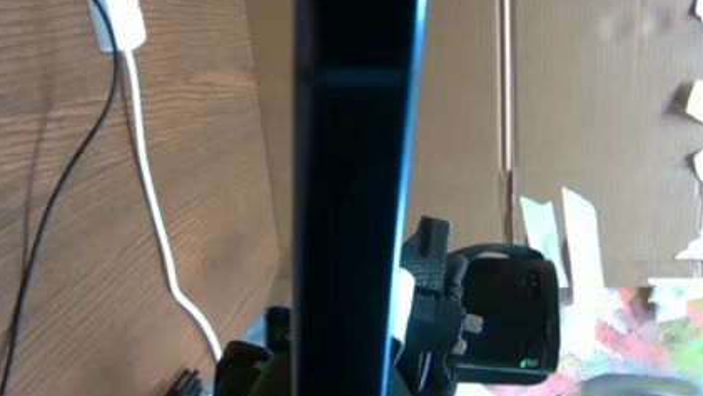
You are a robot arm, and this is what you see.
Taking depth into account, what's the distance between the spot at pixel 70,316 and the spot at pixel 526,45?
~0.782 m
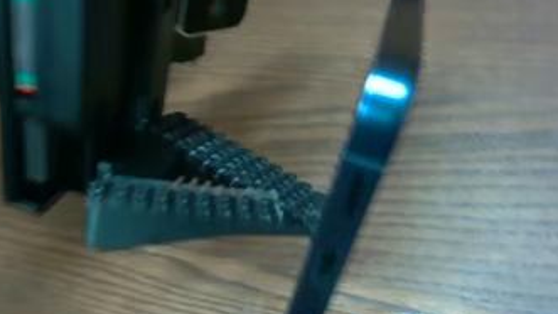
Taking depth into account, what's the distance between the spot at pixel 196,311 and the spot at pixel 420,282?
~0.131 m
